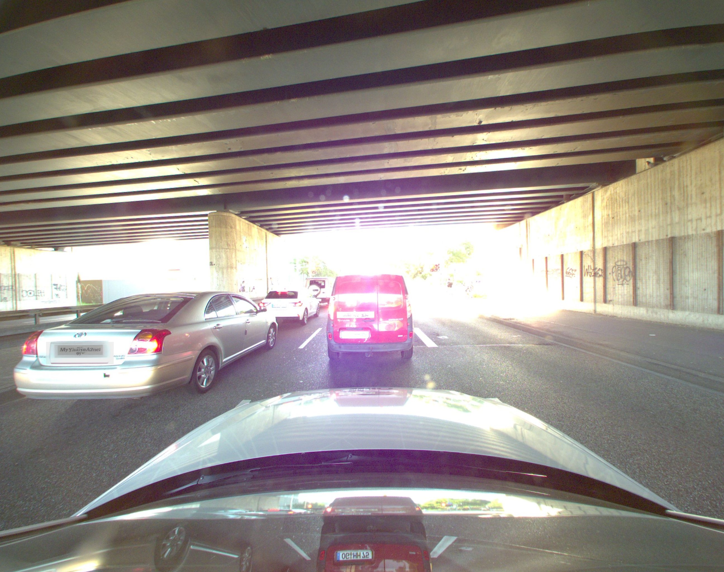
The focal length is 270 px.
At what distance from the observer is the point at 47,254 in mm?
21894

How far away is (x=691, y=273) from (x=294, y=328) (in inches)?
455

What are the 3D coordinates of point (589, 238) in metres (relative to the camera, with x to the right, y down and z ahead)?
(8.56, -1.73, 10.43)

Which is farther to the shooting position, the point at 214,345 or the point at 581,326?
the point at 581,326

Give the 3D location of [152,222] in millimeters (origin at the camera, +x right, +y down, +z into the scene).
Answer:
(-12291, -3483, 15516)

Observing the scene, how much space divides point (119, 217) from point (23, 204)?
3074 mm

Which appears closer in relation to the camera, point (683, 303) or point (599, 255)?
point (683, 303)

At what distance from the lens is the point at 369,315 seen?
5.23 m

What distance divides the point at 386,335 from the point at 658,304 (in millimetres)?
8694

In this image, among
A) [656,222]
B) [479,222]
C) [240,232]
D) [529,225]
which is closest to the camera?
[656,222]

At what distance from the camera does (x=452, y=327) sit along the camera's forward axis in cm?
920

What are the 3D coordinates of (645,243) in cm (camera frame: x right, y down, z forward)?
(855, -123, 832)

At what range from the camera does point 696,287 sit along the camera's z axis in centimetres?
704

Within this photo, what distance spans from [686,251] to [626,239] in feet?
5.88

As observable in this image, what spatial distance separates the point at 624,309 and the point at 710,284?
2.47 metres

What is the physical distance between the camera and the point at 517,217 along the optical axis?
16630mm

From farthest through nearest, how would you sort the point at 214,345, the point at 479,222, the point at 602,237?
1. the point at 479,222
2. the point at 602,237
3. the point at 214,345

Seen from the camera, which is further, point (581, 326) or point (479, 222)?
point (479, 222)

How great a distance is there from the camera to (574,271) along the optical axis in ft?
36.8

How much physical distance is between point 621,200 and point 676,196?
1.66 metres

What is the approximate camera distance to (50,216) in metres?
14.9

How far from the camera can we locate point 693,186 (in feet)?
23.1

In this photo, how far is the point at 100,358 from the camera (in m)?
3.03
